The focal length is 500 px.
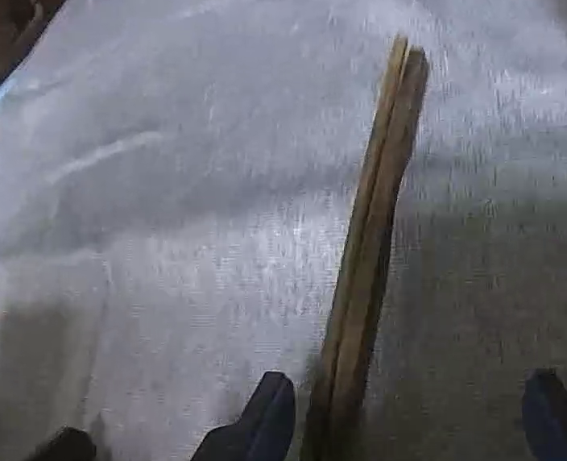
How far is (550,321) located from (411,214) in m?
0.057

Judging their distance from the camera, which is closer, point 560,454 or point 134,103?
point 560,454

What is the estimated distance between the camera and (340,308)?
0.484ft

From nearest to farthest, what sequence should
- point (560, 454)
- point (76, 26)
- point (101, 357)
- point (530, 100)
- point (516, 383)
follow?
1. point (560, 454)
2. point (516, 383)
3. point (530, 100)
4. point (101, 357)
5. point (76, 26)

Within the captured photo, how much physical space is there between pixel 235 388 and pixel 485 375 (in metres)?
0.078

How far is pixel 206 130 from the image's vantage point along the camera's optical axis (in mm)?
227

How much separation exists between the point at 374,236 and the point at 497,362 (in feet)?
0.180

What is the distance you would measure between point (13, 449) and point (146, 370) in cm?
9.3

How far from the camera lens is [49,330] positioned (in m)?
0.212

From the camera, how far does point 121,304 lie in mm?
196

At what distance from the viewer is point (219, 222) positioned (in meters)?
0.192

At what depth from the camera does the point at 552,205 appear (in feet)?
0.440

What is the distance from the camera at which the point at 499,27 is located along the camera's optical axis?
7.12 inches

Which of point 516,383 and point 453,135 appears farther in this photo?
point 453,135

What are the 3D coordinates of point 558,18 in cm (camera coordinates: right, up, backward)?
(11.0, 9.2, -17.0)

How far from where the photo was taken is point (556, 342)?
0.378ft

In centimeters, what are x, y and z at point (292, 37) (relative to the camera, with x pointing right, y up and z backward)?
(0.1, 9.6, -23.7)

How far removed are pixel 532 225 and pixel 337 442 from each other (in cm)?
8.6

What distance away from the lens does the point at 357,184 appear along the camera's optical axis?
17.0 centimetres

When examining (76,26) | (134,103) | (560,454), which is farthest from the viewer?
(76,26)

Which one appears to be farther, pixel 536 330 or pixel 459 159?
pixel 459 159

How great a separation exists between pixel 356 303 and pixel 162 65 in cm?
20.5

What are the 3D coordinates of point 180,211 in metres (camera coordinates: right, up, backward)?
(-0.044, 0.008, -0.206)
